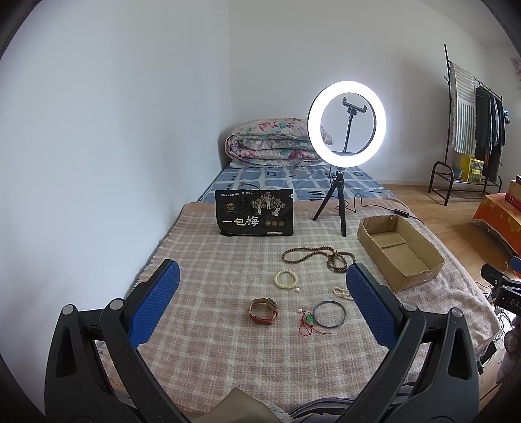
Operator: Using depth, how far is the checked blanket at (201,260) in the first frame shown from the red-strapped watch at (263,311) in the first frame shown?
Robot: around 23 centimetres
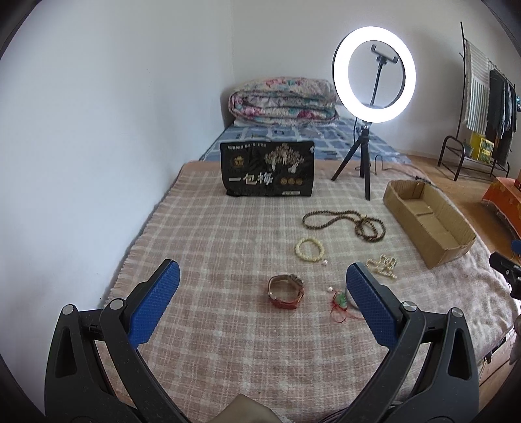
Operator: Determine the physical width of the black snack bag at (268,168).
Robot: around 15 centimetres
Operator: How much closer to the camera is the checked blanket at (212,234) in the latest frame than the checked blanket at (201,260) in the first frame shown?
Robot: 10 centimetres
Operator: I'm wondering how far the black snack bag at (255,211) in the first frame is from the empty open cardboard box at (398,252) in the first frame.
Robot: around 46 centimetres
